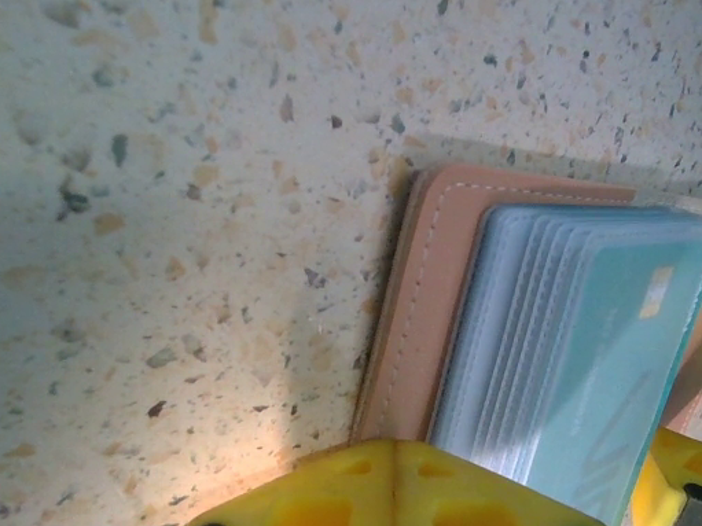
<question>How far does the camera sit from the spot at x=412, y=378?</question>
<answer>Its depth is about 0.086 meters.</answer>
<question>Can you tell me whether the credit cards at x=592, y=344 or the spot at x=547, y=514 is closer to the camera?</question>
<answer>The spot at x=547, y=514 is closest.</answer>
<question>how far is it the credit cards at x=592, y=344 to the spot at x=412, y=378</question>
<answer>I get 0.034 meters.</answer>
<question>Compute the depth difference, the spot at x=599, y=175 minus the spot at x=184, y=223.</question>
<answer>It's 0.045 meters deeper.</answer>
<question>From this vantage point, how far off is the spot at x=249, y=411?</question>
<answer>Close to 0.076 meters.</answer>
